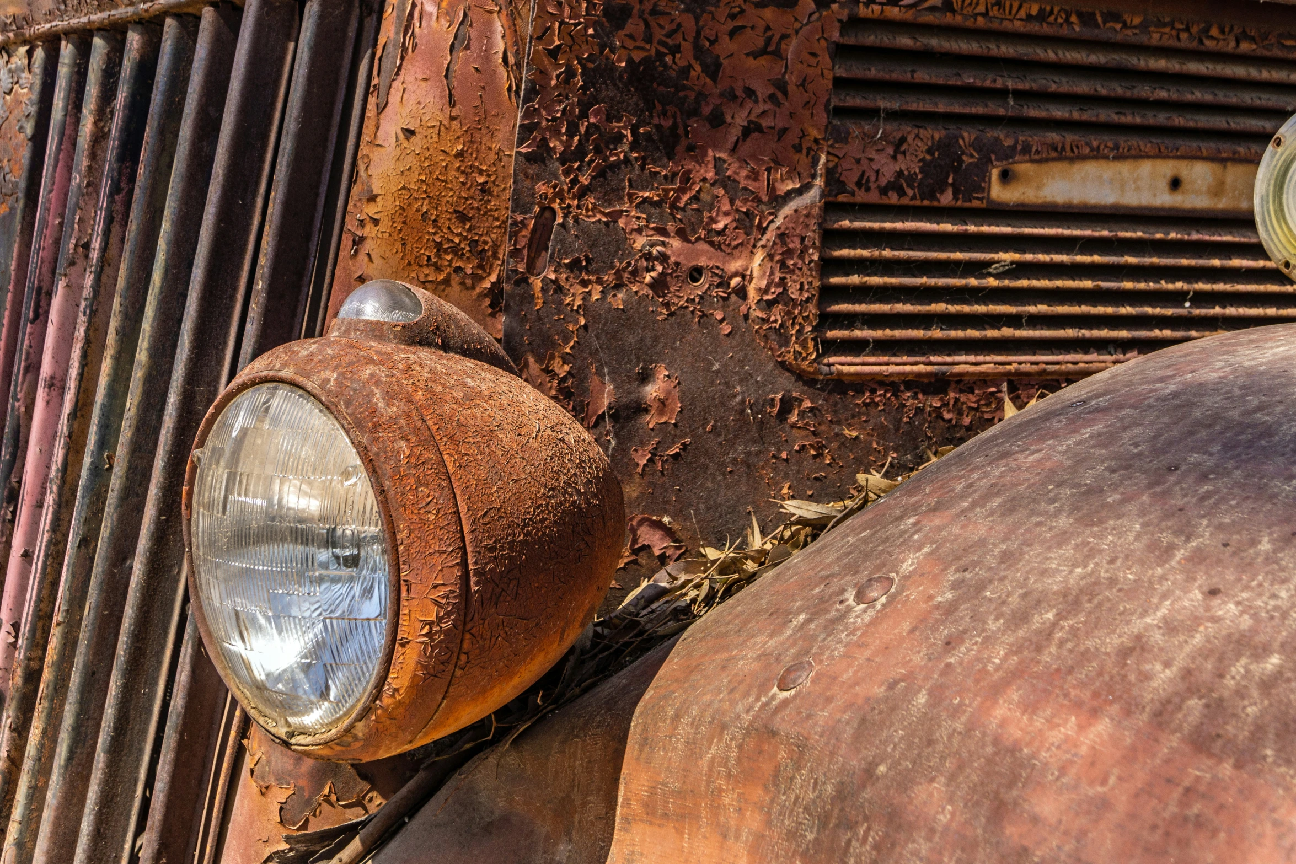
I'm wondering how far the chrome headlight rim at (391,561) is from the rusty headlight housing at (390,531). (in inches) Tell me briefly. Answer: Looks like 0.6 inches.
In this picture, how far from the camera is the chrome headlight rim, in inches? Tell me briefly. Answer: Estimated at 25.9 inches.
If I'm looking through this camera, how far away is the rusty headlight housing at (390,531), in inches? Tell me briefly. Answer: Estimated at 25.8 inches.
